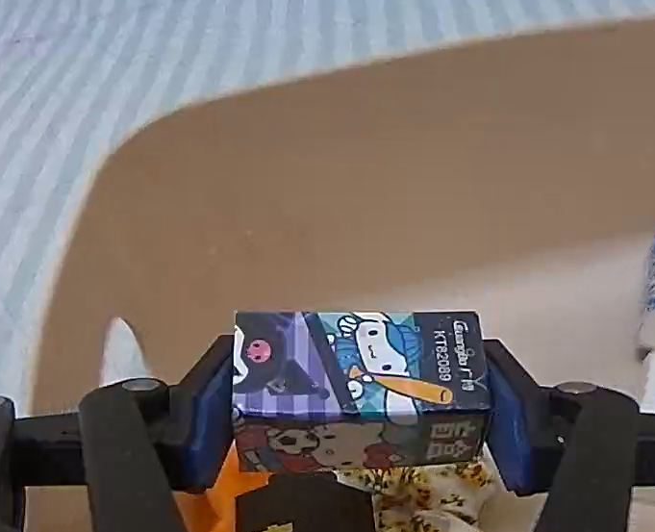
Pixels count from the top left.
**Quick one: how much further out is the spot at pixel 189,190 than the spot at pixel 61,302 (mm)?**
63

**What's the distance from my viewpoint to the spot at pixel 611,250 (mm)?**
293

**What depth would a depth sensor at the camera report for the spot at pixel 367,491 (mm)?**
222

**Distance between the spot at pixel 611,250 and the spot at pixel 189,190 please
In mm, please.**
177

